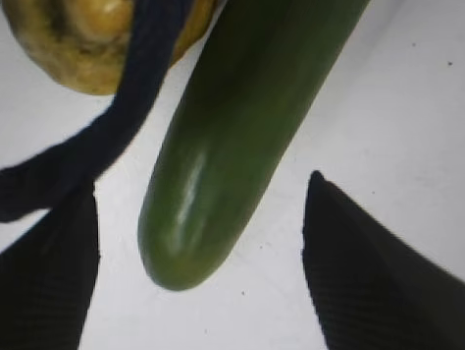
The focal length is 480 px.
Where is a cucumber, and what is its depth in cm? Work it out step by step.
Pixel: (271, 84)
Edges: (205, 45), (311, 104)
Span in pixels = √((311 - 205)² + (104 - 45)²) = 121 px
Physical span ≈ 4.2 cm
Depth = focal length × physical span / span in pixels = 480 × 4.2 / 121 = 16.7 cm
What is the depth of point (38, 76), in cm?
20.9
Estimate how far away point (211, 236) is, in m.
0.17
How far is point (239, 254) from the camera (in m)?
0.22
